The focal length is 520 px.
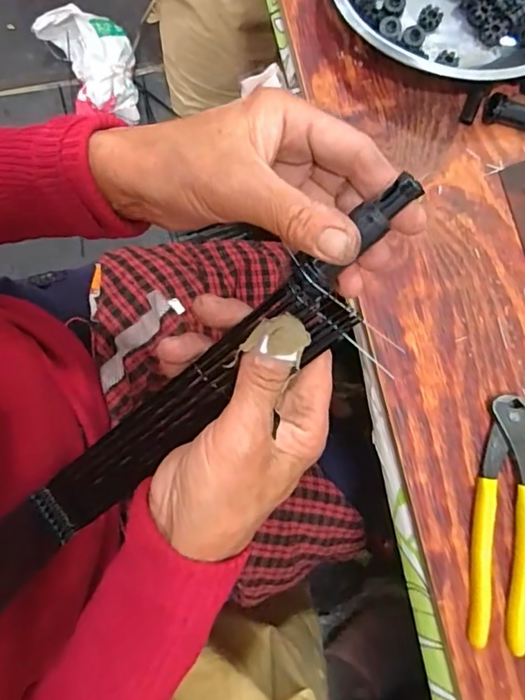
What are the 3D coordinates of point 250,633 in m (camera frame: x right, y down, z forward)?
(-0.019, 0.369, 0.754)

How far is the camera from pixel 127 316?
0.516 meters

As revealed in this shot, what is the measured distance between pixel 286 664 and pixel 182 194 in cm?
63.2

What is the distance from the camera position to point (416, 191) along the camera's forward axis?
0.218 meters

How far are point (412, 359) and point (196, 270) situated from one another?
27.4cm

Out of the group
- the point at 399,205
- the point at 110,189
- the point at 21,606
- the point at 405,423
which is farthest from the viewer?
the point at 405,423

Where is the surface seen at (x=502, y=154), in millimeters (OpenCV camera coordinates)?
(202, -166, 423)

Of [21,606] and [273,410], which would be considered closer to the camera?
[273,410]

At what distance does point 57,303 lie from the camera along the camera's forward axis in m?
0.530

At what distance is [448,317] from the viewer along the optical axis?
41.0 cm

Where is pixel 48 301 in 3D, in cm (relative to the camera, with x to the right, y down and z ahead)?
(-22.4, -5.3, 52.9)

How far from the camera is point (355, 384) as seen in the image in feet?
3.727

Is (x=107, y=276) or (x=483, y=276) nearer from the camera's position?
(x=483, y=276)

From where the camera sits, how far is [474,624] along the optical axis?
38.7 centimetres

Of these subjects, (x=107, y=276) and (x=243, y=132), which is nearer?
(x=243, y=132)

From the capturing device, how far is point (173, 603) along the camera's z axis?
253 millimetres

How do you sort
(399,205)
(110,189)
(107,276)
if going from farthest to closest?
(107,276)
(110,189)
(399,205)

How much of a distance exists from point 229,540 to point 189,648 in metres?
0.062

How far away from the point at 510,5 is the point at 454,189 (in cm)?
17.5

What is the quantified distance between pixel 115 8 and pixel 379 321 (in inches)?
50.91

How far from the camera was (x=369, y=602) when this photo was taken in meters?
1.130

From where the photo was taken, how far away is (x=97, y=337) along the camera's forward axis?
0.504 meters

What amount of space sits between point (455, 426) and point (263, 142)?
0.275m
